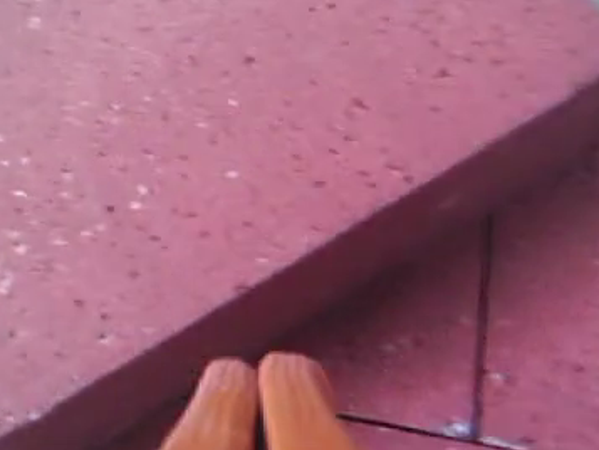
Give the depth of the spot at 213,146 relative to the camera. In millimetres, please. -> About 183 mm.
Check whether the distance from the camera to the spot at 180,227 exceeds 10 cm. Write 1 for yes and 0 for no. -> 1
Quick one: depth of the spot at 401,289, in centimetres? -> I'd say 21.7 cm.
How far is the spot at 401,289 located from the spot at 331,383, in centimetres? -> I'd say 3.0 cm.
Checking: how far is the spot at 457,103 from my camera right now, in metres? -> The depth is 0.176 m.
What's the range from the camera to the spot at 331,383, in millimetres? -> Maybe 213 mm.
